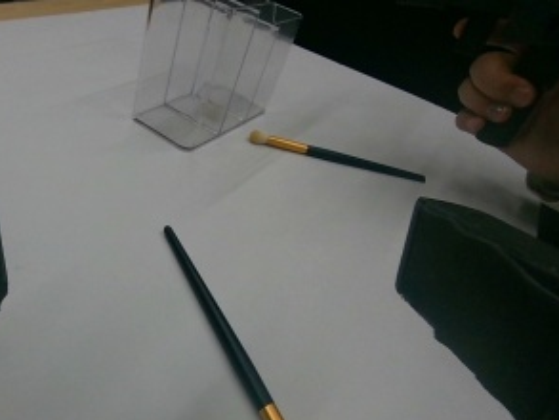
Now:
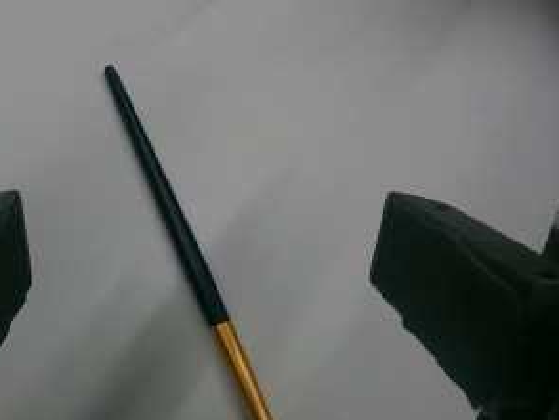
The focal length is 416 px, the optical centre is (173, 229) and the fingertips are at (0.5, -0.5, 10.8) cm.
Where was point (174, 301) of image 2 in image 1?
[220, 384]
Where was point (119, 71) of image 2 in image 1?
[174, 229]
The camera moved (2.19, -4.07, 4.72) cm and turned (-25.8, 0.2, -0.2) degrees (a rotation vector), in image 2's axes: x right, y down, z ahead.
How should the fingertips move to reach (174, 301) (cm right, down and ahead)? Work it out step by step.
Same point in image 1: (220, 384)
Lens distortion: small
Without the rotation = (220, 384) rotated by (25.8, -0.2, 0.2) degrees = (216, 190)
Parallax in y = 190 - 301 = -111 px
Pixels from centre = 190 - 229 = -39 px
Depth = (focal length * move down - pixels from centre * move ahead) / parallax = (416 * (-4.07) - (-39) * 4.72) / (-111) = (-1693.12 - (-184.08)) / (-111) = -1509.04 / (-111) = 13.6 cm
Right of the camera = (x - centre x) * depth / focal length = (174 - 173) * 13.6 / 416 = 0.0 cm
Down from the camera = (y - centre y) * depth / focal length = (301 - 229) * 13.6 / 416 = 2.4 cm
From the fingertips = (right, down, depth) - fingertips = (0.0, 2.4, 13.6) - (0.5, -0.5, 10.8) = (-0.5, 2.9, 2.8) cm
Between the fingers? no
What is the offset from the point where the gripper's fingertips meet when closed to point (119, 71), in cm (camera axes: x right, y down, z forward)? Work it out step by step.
Same point in image 1: (174, 229)
Lens distortion: small
Without the rotation = (174, 229) rotated by (25.8, -0.2, 0.2) degrees = (173, 28)
Parallax in x = 173 - 119 = 54 px
Pixels from centre = 173 - 173 = 0 px
Depth = (focal length * move right - pixels from centre * move ahead) / parallax = (416 * 2.19 - 0 * 4.72) / 54 = (911.04 - 0) / 54 = 911.04 / 54 = 16.9 cm
Right of the camera = (x - centre x) * depth / focal length = (119 - 173) * 16.9 / 416 = -2.2 cm
Down from the camera = (y - centre y) * depth / focal length = (71 - 229) * 16.9 / 416 = -6.4 cm
From the fingertips = (right, down, depth) - fingertips = (-2.2, -6.4, 16.9) - (0.5, -0.5, 10.8) = (-2.7, -5.9, 6.1) cm
Between the fingers? no
